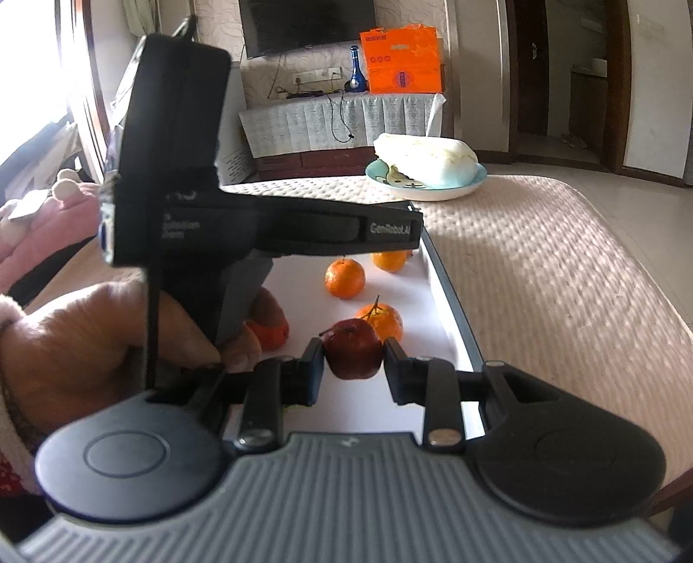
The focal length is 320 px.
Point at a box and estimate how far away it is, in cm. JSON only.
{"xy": [403, 59], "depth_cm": 142.4}
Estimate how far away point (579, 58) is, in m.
2.147
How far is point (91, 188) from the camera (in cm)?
51.4
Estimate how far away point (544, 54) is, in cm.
226.7
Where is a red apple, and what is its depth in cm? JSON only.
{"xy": [352, 344], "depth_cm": 12.3}
